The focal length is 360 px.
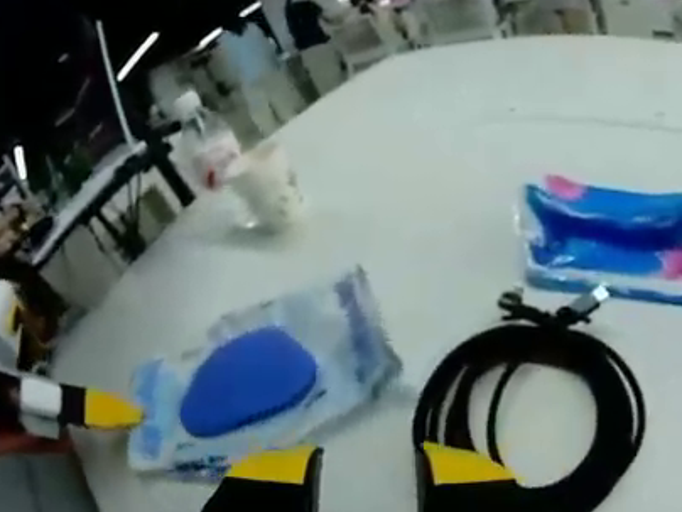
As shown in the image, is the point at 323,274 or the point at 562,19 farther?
the point at 562,19

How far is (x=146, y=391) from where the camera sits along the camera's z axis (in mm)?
259

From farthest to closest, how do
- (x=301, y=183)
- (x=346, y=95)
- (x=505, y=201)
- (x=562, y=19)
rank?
(x=562, y=19) → (x=346, y=95) → (x=301, y=183) → (x=505, y=201)

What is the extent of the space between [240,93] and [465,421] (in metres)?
4.881

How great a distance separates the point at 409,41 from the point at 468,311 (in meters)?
2.923

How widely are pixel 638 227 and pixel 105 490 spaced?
0.453 metres

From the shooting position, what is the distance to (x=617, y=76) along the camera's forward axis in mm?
381

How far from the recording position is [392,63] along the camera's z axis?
905 mm

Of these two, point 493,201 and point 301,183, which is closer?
point 493,201

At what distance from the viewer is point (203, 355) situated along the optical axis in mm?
272

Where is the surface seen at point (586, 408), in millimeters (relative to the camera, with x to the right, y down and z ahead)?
(119, 73, 132)

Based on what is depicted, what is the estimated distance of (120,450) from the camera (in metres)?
0.236

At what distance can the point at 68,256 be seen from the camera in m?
1.367

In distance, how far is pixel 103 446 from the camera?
24.7 cm

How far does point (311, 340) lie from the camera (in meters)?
0.236

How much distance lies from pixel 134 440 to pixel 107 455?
63 millimetres

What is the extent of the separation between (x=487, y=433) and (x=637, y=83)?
54.4 cm

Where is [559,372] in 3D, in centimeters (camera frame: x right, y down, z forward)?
(11.3, 5.9, 15.3)

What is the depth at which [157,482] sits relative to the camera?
0.197 m

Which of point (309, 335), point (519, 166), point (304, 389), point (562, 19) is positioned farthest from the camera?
point (562, 19)

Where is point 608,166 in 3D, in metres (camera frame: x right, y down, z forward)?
(0.239, -0.085, 0.249)

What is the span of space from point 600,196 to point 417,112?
0.343 metres

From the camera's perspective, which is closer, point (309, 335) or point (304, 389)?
point (304, 389)
